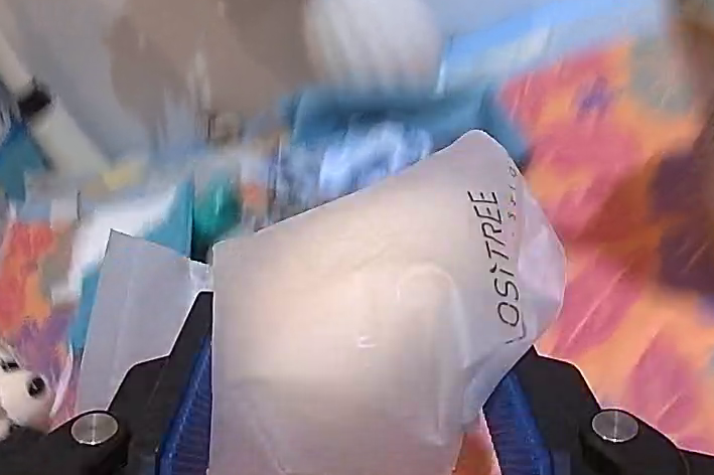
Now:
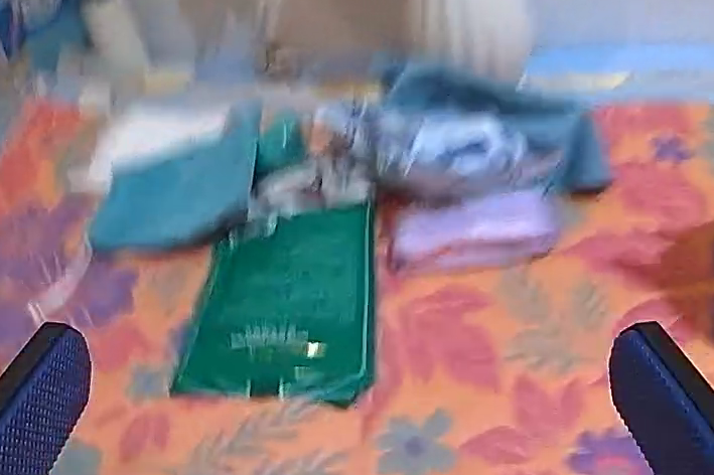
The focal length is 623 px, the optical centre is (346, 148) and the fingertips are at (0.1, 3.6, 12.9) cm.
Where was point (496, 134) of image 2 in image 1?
[399, 141]
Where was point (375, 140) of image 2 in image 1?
[291, 182]
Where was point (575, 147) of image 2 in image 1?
[487, 130]
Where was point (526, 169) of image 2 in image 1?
[437, 167]
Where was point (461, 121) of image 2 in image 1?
[361, 140]
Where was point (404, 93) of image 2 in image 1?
[307, 129]
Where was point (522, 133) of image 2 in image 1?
[426, 132]
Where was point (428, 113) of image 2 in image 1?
[330, 141]
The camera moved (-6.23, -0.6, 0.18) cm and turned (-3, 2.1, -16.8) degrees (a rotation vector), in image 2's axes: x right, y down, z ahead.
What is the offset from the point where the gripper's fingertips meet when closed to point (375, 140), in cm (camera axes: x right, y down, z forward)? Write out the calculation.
Match in image 1: (291, 182)
Lens distortion: small
With the camera's turn undone = (291, 182) rotated by (3, -2.1, 16.8) degrees = (266, 129)
Parallax in x = 266 − 375 = -109 px
Pixels from centre = 266 − 346 = -80 px
Depth = (focal length × move right − pixels from centre × move ahead) ÷ parallax = (623 × (-6.23) − (-80) × 0.18) ÷ (-109) = (-3881.29 − (-14.4)) ÷ (-109) = -3866.89 ÷ (-109) = 35.5 cm
Right of the camera = (x − centre x) × depth ÷ focal length = (375 − 346) × 35.5 ÷ 623 = 1.7 cm
Down from the camera = (y − centre y) × depth ÷ focal length = (140 − 148) × 35.5 ÷ 623 = -0.5 cm
Offset = (right, down, depth) − fingertips = (1.7, -0.5, 35.5) − (0.1, 3.6, 12.9) = (1.6, -4.1, 22.6) cm
Would closing now pinch that exact spot? no
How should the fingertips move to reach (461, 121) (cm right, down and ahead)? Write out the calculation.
Match in image 1: (361, 140)
Lens distortion: small
With the camera's turn undone = (361, 140) rotated by (3, -2.1, 16.8) degrees = (345, 109)
Parallax in x = 345 − 461 = -116 px
Pixels from centre = 345 − 346 = -1 px
Depth = (focal length × move right − pixels from centre × move ahead) ÷ parallax = (623 × (-6.23) − (-1) × 0.18) ÷ (-116) = (-3881.29 − (-0.18)) ÷ (-116) = -3881.11 ÷ (-116) = 33.5 cm
Right of the camera = (x − centre x) × depth ÷ focal length = (461 − 346) × 33.5 ÷ 623 = 6.2 cm
Down from the camera = (y − centre y) × depth ÷ focal length = (121 − 148) × 33.5 ÷ 623 = -1.5 cm
Offset = (right, down, depth) − fingertips = (6.2, -1.5, 33.5) − (0.1, 3.6, 12.9) = (6.1, -5.1, 20.6) cm
Would closing now pinch that exact spot? no
